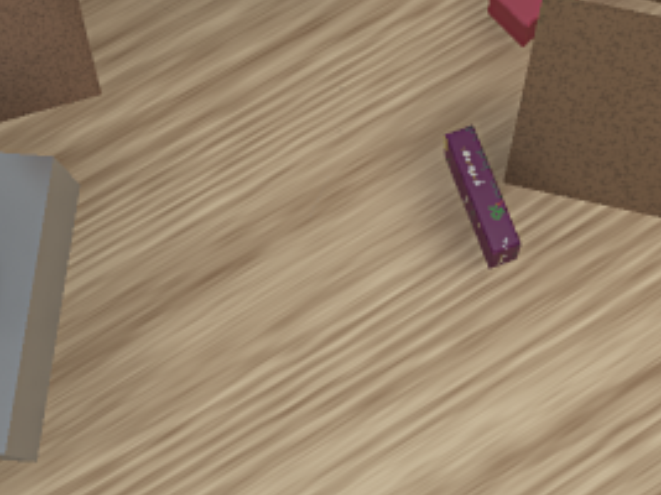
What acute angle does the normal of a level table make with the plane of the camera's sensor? About 75°.
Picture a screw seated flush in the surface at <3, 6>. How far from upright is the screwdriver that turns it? About 90°.
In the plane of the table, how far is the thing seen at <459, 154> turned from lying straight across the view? About 71°.
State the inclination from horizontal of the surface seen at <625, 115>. About 70°.
